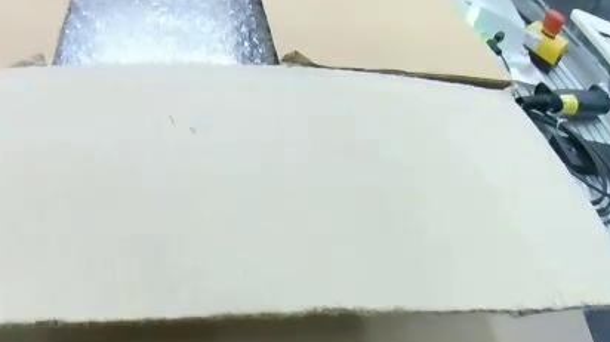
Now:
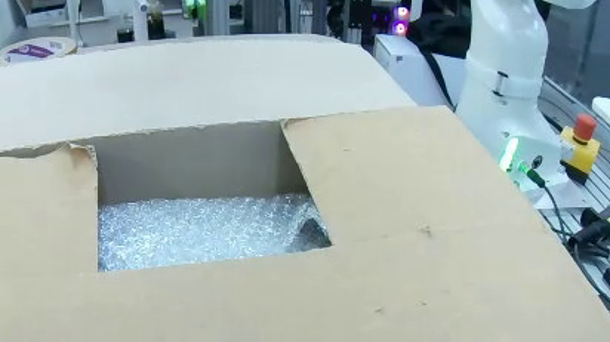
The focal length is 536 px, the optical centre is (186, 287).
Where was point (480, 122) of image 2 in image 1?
out of view
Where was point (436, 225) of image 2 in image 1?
out of view
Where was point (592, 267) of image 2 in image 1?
[539, 132]
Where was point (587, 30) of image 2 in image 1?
out of view
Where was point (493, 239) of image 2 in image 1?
out of view
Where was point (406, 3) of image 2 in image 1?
out of view
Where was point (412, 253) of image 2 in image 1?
out of view
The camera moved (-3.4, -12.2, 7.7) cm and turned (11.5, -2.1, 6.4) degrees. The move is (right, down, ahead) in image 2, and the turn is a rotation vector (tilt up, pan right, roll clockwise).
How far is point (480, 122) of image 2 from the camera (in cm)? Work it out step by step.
Same point in image 1: out of view, so can't triangulate
Depth ≈ 62.5 cm
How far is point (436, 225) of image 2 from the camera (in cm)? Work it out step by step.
Same point in image 1: out of view, so can't triangulate
Depth ≈ 24.0 cm
